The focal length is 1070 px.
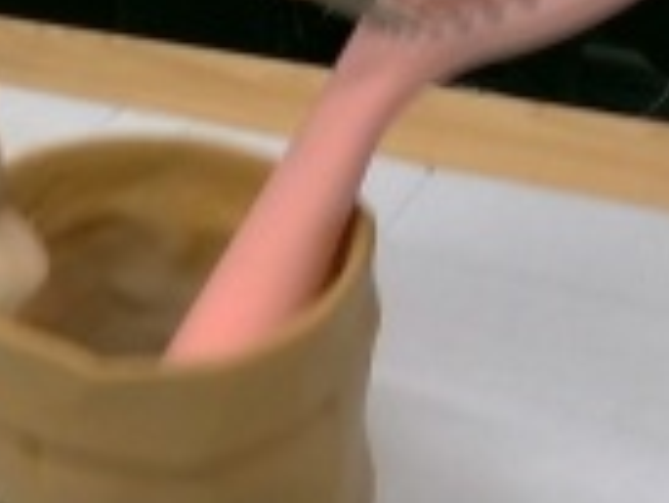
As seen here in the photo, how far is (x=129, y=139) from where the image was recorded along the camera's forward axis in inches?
7.91

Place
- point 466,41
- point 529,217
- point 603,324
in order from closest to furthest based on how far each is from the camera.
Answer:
point 466,41 < point 603,324 < point 529,217

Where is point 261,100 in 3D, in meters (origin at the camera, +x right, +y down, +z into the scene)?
(-0.029, -0.057, 0.414)

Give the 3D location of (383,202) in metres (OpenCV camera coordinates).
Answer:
(0.014, -0.014, 0.328)

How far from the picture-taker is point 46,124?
380mm

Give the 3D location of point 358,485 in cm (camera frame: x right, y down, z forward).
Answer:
(0.4, 4.3, 19.4)

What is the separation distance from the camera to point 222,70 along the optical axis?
449 mm

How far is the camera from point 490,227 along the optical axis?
0.314 meters

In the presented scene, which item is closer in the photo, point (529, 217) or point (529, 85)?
point (529, 217)

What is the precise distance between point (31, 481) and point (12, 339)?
0.085 feet

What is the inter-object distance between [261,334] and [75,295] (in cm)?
6.3

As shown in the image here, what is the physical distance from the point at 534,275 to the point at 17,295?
0.169m

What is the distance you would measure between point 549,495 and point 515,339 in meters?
0.054

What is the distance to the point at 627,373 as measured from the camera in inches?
10.14

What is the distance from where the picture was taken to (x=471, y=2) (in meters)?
0.161

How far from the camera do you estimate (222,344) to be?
0.160 meters

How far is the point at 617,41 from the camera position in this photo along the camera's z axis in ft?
5.928

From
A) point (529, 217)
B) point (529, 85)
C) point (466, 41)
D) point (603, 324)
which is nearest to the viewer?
point (466, 41)

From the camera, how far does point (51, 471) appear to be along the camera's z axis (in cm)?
15.7

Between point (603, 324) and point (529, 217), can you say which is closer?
point (603, 324)

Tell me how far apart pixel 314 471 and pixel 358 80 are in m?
0.062
